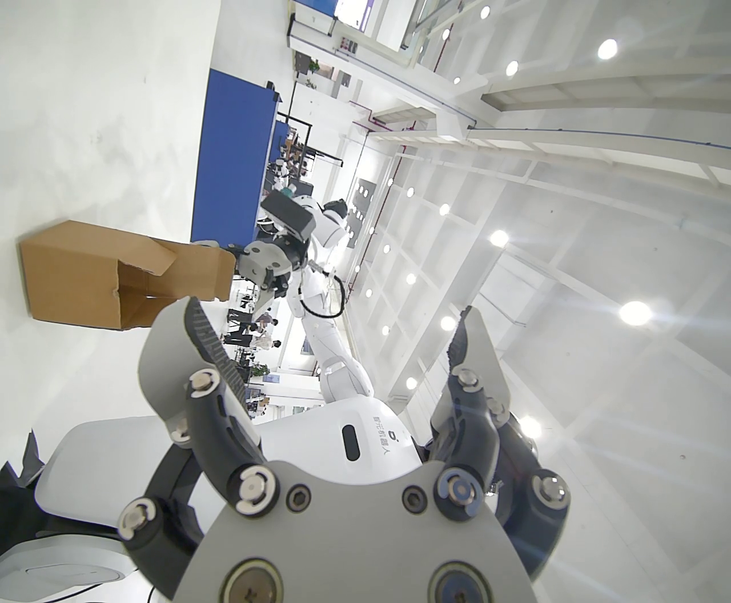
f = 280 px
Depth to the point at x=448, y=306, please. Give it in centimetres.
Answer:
579.6 centimetres
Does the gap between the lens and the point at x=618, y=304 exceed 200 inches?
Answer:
no
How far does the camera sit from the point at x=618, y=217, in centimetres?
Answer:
339.7 centimetres
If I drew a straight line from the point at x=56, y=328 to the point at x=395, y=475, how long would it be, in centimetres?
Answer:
49.9 centimetres
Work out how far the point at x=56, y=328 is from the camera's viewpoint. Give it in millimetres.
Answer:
287 millimetres
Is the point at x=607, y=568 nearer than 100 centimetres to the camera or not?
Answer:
no
